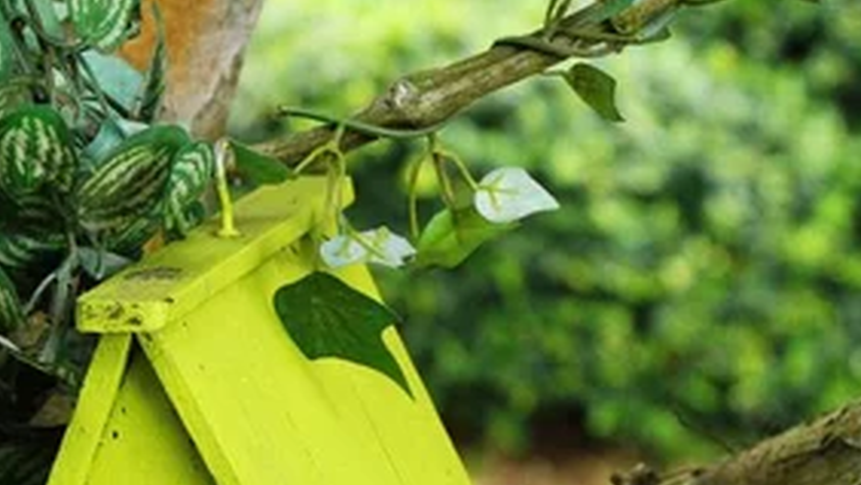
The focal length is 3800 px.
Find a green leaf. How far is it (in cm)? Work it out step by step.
Pixel: (337, 324)
Endpoints: (276, 291), (407, 382)
Apparent size = sqrt((407 - 276)**2 + (382 - 291)**2) = 160 px
Physical size ~ 3.6 cm
Depth = focal length * physical size / apparent size = 3800 * 3.6 / 160 = 85.5 cm
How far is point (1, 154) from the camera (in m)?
0.83
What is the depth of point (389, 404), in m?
0.92
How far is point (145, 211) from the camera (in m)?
0.84
